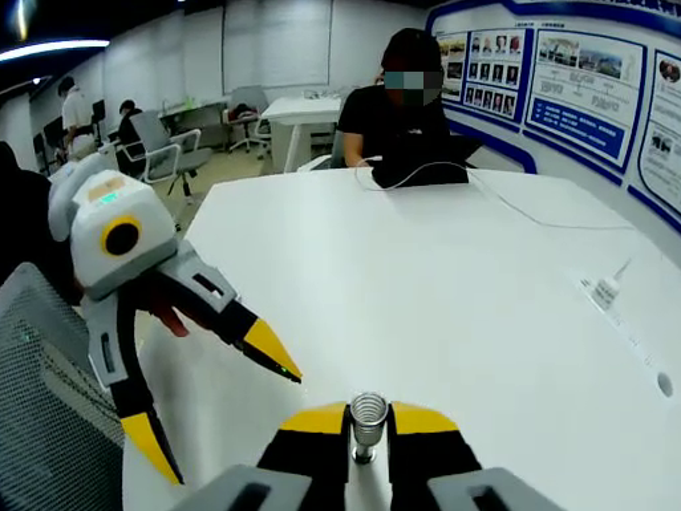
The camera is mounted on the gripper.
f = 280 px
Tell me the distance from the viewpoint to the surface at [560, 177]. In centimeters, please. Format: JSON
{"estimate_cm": 177.4}
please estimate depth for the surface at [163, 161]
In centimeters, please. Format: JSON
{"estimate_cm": 179.7}
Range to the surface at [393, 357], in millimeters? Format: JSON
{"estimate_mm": 232}
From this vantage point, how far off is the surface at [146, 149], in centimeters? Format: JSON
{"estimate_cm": 158.1}
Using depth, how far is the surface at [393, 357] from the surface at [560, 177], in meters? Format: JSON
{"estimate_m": 2.500}
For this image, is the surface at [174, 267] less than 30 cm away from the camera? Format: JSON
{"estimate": true}
